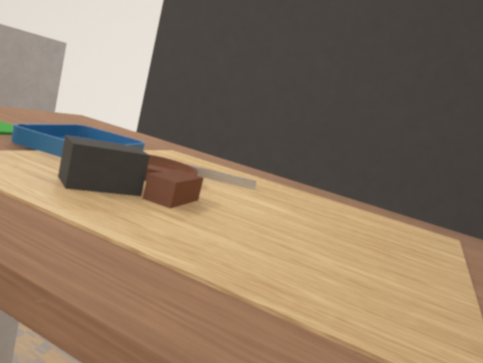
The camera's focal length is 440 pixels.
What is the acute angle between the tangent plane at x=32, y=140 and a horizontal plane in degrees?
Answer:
90
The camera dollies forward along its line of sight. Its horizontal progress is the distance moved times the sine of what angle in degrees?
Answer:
80
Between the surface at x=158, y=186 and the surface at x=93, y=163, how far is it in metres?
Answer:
0.06
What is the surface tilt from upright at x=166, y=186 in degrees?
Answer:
0
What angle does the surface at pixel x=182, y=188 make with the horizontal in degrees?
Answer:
90
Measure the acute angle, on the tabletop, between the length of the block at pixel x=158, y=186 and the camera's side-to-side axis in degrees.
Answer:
70
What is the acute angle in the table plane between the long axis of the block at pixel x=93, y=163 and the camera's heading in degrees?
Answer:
56
